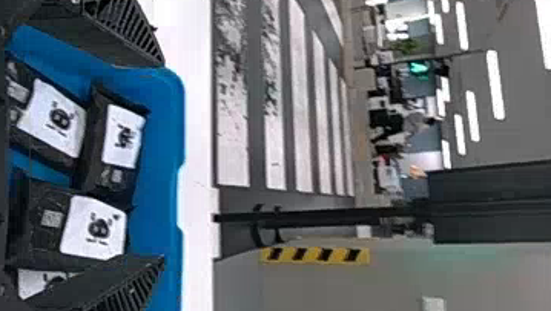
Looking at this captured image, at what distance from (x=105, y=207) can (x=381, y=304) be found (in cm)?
217.1

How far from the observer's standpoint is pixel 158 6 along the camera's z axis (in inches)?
21.02

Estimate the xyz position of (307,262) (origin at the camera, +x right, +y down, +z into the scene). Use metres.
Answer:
(0.230, 0.766, 2.357)

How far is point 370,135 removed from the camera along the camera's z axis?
7.022 meters

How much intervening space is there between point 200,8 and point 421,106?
6865mm

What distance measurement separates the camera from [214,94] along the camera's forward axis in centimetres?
210.2

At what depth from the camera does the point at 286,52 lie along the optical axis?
3.402 meters

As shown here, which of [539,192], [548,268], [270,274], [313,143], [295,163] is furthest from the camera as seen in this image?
[313,143]

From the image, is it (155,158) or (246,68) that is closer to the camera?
(155,158)

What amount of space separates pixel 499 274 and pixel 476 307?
0.234m

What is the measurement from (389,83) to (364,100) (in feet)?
2.129

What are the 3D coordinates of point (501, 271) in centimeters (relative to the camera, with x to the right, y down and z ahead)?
(131.7, 68.2, 188.2)

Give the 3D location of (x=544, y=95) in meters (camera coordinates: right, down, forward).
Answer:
(2.982, -0.666, 3.587)

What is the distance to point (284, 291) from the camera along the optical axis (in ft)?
7.856

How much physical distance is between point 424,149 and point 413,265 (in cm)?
511.9

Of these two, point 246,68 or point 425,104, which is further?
point 425,104

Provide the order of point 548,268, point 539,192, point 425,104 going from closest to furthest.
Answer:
point 539,192
point 548,268
point 425,104

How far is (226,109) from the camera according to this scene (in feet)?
7.311

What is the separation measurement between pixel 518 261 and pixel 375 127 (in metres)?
5.357

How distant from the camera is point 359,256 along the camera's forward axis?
7.246ft

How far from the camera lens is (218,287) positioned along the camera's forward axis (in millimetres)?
1953

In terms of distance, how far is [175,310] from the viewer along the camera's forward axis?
1.305ft
